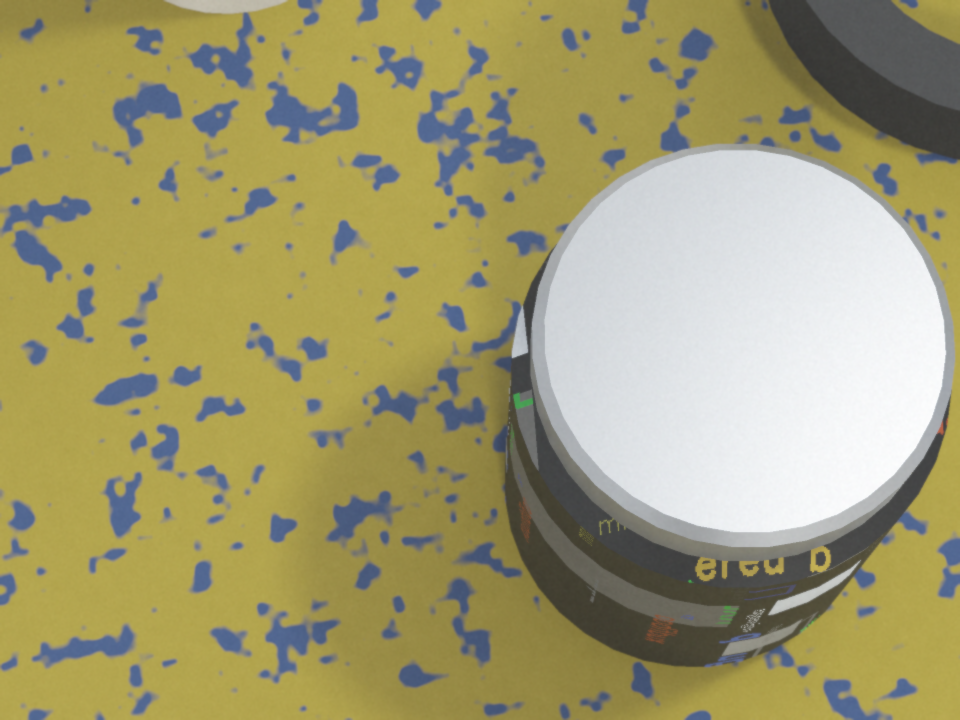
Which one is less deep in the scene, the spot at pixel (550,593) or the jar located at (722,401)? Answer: The jar located at (722,401).
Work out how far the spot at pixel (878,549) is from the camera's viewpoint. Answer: 47.7 cm.
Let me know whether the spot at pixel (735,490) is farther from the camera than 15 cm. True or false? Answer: True.
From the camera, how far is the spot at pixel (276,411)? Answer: 48.5 cm.
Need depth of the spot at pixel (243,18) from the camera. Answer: 51.1 cm.
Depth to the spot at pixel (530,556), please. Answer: 45.5 cm.
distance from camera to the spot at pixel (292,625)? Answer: 47.2 cm.
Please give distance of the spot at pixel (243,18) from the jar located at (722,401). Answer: 18.4 cm.
